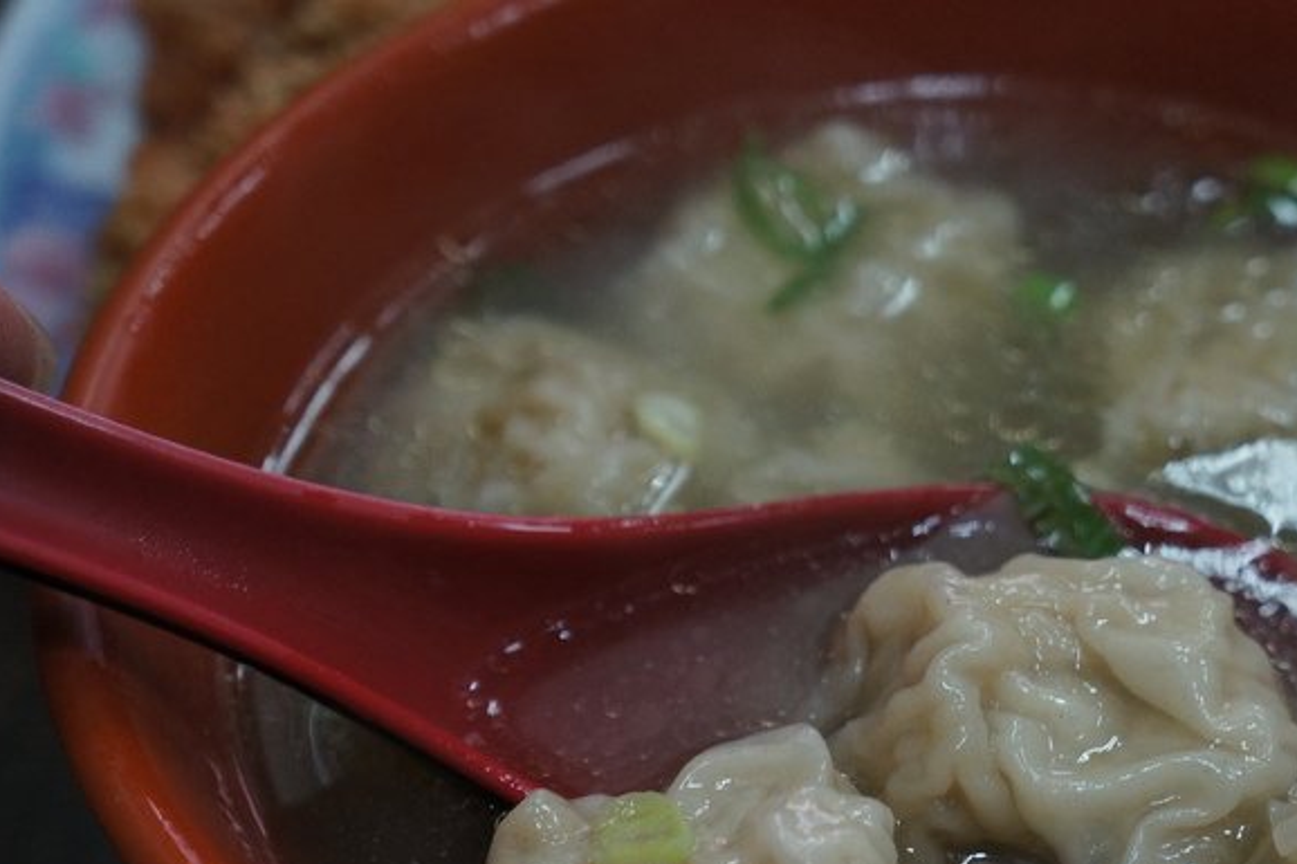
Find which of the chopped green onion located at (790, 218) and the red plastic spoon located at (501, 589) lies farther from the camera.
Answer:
the chopped green onion
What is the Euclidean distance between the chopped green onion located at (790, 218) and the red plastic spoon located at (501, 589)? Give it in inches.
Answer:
2.6 in
